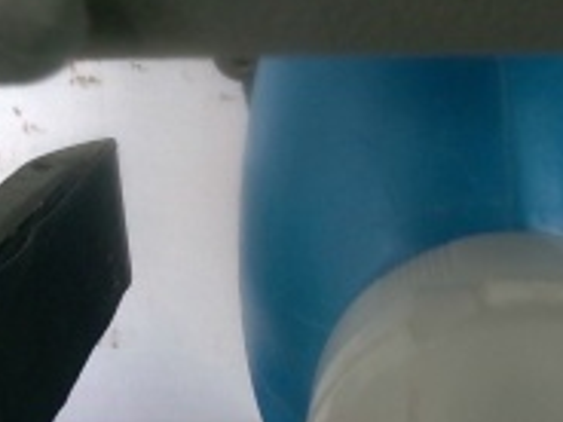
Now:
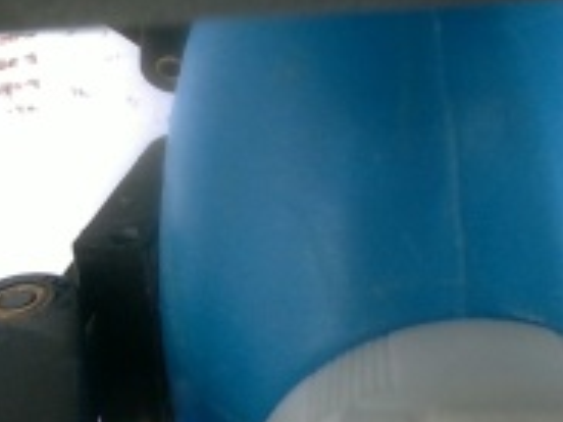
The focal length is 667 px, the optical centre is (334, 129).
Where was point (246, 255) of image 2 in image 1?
[325, 217]
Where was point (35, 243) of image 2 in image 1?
hidden
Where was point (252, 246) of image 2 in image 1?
[331, 209]
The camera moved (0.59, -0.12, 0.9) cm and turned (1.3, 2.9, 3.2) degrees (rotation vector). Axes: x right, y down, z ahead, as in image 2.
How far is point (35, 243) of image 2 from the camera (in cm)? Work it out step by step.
In image 1: hidden, so can't triangulate
Depth by eye ≈ 31.4 cm
